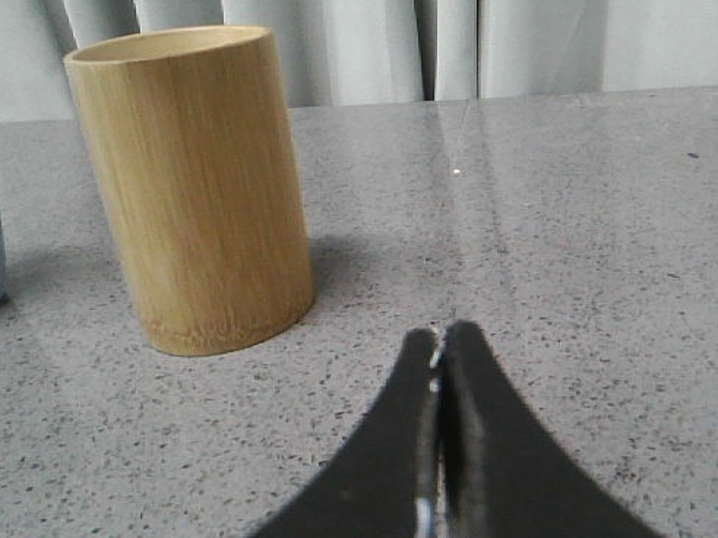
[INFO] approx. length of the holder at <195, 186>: 147 mm
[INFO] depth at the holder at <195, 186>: 279 mm
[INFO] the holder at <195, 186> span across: 77 mm
